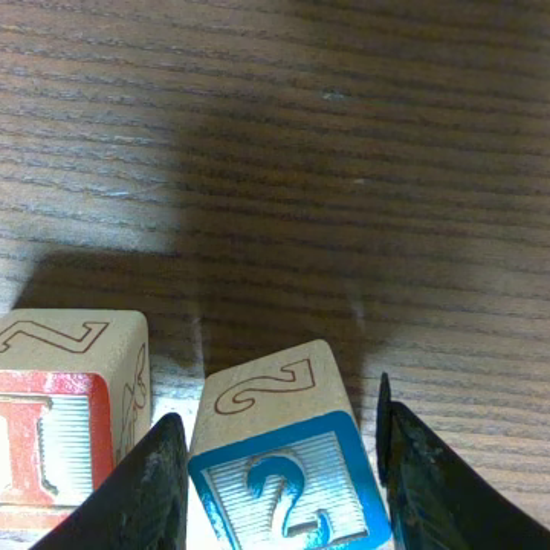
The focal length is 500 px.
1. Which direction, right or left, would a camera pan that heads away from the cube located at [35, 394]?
right
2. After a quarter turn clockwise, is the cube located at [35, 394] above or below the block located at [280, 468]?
above
